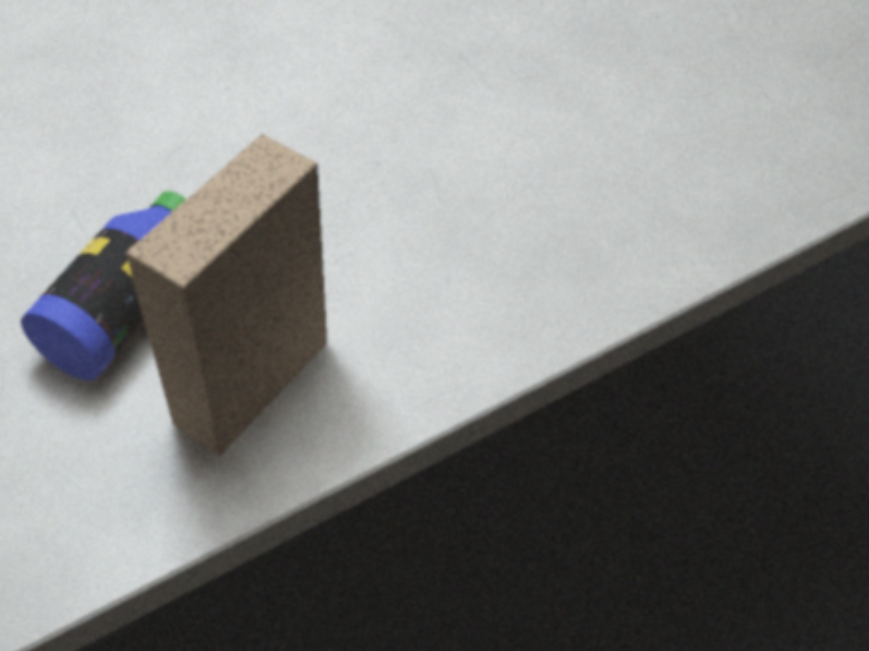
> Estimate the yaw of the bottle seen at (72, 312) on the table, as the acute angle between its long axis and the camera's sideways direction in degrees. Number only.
64
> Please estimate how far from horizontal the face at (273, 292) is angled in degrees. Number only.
90
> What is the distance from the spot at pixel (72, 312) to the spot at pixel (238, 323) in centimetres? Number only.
11.3
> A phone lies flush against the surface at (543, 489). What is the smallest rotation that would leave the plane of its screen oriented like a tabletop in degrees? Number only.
0
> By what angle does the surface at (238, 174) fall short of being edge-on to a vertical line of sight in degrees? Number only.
90
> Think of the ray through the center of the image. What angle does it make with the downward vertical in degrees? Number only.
38
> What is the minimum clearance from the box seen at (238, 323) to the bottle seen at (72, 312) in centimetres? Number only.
4.7
